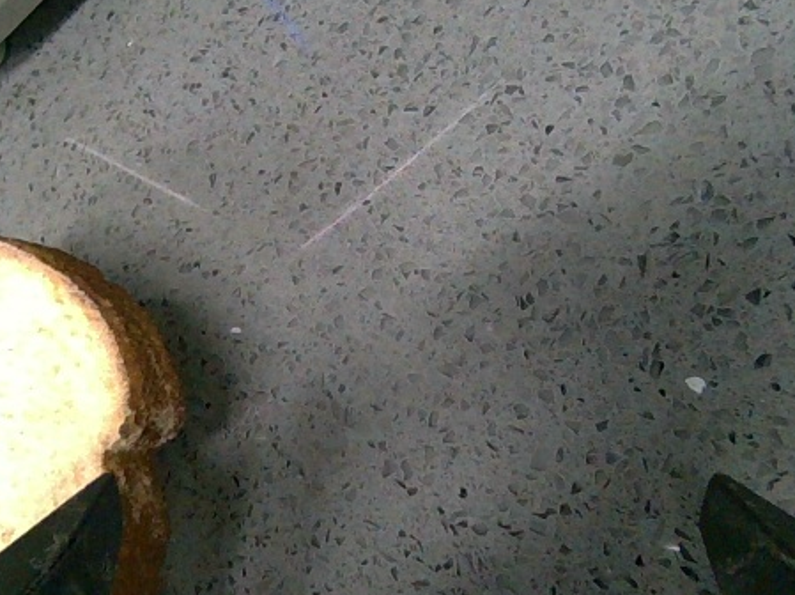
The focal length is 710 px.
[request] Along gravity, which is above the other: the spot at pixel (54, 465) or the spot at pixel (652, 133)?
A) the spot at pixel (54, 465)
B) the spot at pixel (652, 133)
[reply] A
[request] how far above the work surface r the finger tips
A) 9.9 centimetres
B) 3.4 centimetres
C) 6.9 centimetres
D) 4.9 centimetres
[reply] B
